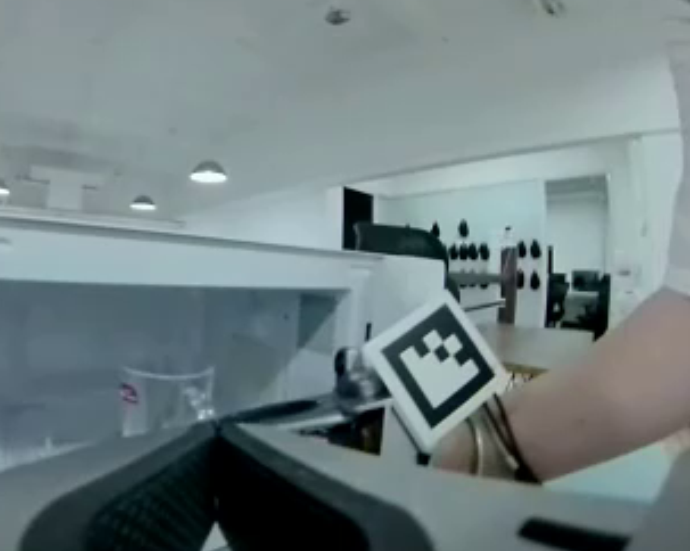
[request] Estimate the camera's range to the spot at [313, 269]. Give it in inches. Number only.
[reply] 10.3
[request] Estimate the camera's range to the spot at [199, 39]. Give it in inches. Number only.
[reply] 116.3
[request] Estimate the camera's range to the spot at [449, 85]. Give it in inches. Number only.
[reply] 132.7
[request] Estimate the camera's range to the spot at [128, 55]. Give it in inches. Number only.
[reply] 112.4
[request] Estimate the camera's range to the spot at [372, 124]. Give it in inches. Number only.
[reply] 154.9
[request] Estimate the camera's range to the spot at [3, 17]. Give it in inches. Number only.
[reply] 62.1
